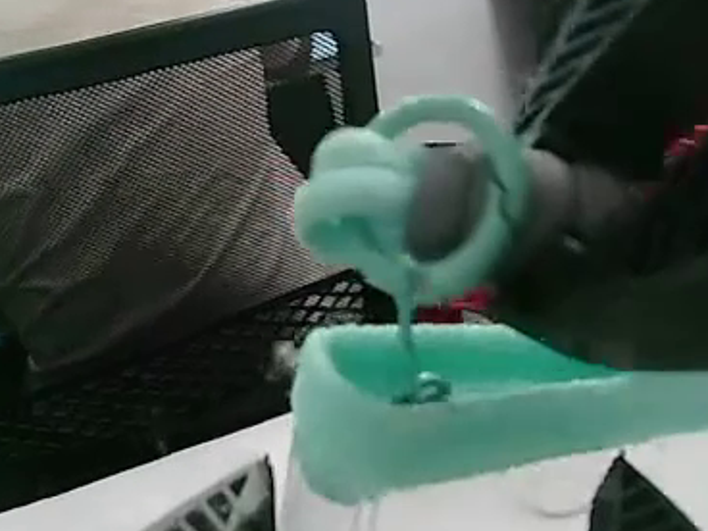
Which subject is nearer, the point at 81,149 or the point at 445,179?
the point at 445,179

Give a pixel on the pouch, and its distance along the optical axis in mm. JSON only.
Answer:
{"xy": [518, 403], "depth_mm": 125}

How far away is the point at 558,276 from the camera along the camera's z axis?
0.108m

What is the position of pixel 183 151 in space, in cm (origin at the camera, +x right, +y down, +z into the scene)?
(-14.1, -9.4, 71.9)

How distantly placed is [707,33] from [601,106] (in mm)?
16

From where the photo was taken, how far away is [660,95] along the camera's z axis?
0.124 metres

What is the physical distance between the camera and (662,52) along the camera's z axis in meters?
0.120

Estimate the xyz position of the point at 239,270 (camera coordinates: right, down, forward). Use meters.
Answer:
(-0.103, 0.004, 0.779)

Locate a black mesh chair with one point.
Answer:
(97, 195)

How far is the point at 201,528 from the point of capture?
0.109 m

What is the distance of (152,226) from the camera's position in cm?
73.3

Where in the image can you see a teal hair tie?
(412, 202)

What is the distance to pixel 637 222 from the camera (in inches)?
3.77

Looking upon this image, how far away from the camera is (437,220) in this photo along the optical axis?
11.3 centimetres

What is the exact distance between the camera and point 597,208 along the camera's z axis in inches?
4.31

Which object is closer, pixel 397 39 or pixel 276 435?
pixel 276 435

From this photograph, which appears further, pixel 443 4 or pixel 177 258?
pixel 443 4

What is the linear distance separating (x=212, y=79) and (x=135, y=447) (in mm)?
335

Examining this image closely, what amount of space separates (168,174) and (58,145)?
89 millimetres

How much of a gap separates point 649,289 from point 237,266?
2.300 feet
